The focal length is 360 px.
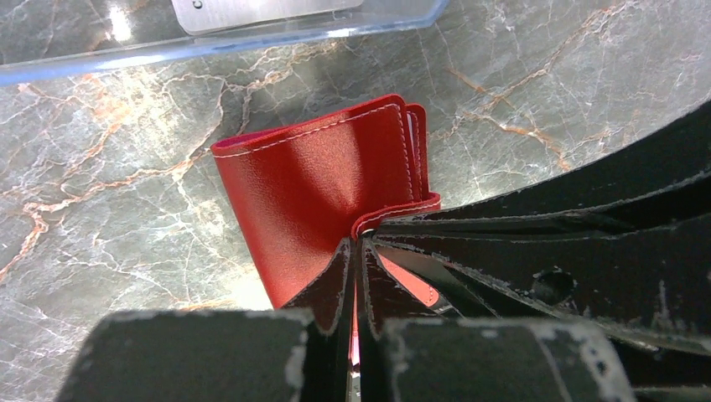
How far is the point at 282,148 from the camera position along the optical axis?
0.428ft

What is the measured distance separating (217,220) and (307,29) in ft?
0.262

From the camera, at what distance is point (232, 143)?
0.421ft

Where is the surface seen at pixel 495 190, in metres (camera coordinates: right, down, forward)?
(0.066, -0.006, 0.180)

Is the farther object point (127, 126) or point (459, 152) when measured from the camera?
point (459, 152)

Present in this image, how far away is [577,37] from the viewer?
15.6 cm

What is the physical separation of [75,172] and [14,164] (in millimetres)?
16

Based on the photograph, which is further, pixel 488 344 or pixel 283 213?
pixel 283 213

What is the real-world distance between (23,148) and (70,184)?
16 mm

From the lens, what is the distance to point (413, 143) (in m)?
0.145

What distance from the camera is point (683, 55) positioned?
17.7 cm

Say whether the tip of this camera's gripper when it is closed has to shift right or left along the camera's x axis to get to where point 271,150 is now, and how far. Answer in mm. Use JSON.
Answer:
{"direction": "left", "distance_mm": 30}

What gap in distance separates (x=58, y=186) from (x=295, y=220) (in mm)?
81

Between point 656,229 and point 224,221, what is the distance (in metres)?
0.136

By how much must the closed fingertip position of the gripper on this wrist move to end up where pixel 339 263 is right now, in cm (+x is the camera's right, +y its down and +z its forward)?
(-0.5, 0.1, -3.5)

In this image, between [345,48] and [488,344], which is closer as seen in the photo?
[488,344]

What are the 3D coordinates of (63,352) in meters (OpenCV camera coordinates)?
(-0.125, 0.063, 0.151)

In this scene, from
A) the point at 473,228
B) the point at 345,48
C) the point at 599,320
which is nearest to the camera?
the point at 599,320

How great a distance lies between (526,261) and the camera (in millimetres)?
86

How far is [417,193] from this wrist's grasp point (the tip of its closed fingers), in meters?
0.034

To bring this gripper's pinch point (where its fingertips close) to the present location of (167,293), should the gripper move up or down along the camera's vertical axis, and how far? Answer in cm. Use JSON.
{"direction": "down", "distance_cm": 2.0}

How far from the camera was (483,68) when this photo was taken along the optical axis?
0.149 m

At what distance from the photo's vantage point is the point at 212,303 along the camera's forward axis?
16.2cm

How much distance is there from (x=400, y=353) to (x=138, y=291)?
15.3 centimetres

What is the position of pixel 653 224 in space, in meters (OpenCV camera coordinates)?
(0.057, 0.004, 0.070)

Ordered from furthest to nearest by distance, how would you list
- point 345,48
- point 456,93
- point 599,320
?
point 456,93 > point 345,48 > point 599,320

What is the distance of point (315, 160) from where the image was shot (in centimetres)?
13.5
